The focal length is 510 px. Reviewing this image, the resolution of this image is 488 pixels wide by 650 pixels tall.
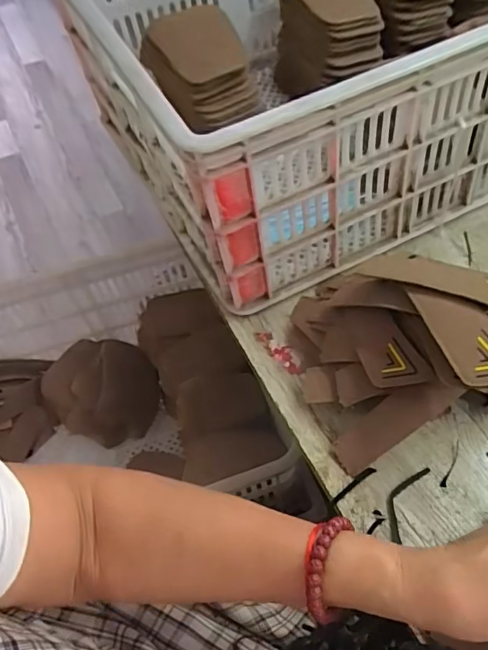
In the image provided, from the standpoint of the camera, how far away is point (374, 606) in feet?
0.763

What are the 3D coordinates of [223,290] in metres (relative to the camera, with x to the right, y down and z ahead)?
(-0.016, -0.025, 0.580)

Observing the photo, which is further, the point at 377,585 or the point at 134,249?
the point at 134,249

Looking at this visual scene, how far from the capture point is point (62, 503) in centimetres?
27.6

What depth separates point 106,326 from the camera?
96.8cm

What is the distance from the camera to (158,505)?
0.280 meters

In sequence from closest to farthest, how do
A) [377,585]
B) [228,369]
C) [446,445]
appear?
[377,585] < [446,445] < [228,369]

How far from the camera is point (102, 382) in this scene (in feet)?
2.850

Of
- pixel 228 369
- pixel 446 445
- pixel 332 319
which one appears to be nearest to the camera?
pixel 446 445

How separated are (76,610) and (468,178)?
22.46 inches

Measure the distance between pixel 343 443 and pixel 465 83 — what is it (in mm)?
339

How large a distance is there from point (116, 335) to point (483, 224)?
2.102ft

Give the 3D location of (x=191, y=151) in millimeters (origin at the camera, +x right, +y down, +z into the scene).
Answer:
(-31, -113, 422)

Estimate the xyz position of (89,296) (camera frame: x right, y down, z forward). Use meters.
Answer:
(-0.238, -0.023, 0.912)

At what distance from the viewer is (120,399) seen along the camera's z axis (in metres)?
0.848

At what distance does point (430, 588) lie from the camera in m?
0.212

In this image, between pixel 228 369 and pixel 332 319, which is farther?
pixel 228 369

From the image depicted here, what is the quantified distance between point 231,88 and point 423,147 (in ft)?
0.879

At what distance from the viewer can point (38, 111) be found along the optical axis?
244.0 cm

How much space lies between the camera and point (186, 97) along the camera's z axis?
70.9 cm

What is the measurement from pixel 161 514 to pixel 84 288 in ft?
2.192

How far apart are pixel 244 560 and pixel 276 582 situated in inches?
0.84
